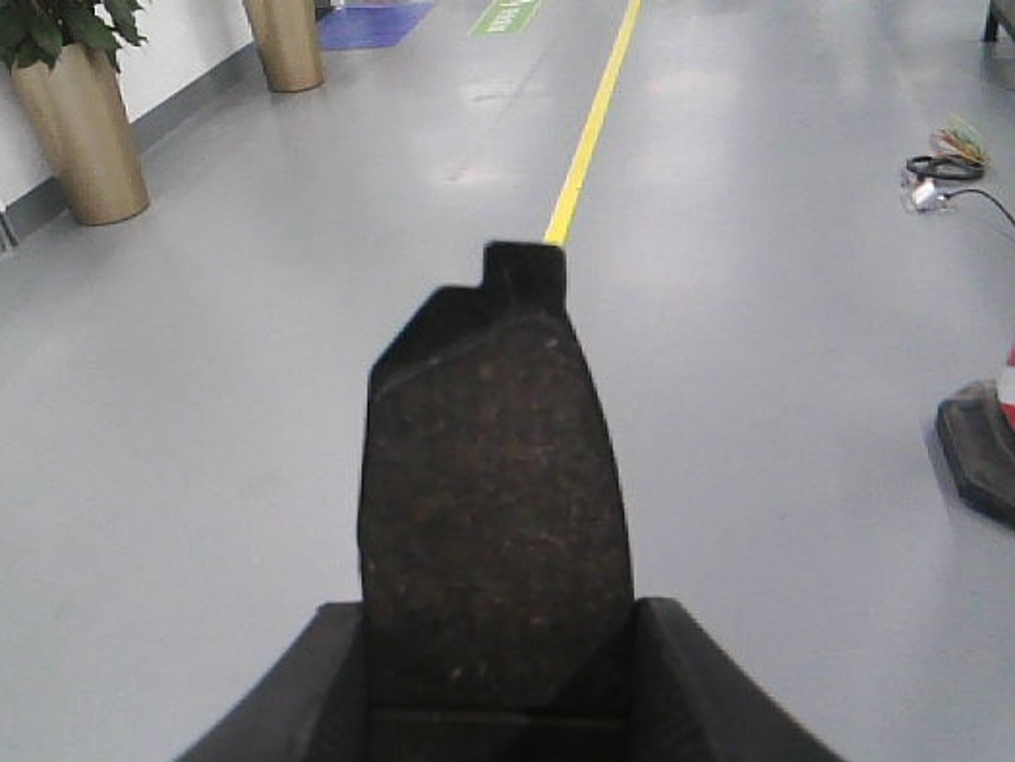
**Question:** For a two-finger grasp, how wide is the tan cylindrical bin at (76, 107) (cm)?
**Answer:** 25.7 cm

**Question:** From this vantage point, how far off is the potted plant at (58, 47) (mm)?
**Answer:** 2683 mm

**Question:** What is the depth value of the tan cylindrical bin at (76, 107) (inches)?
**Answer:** 111.4 in

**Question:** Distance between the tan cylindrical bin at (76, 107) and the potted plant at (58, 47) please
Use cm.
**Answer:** 18.9 cm

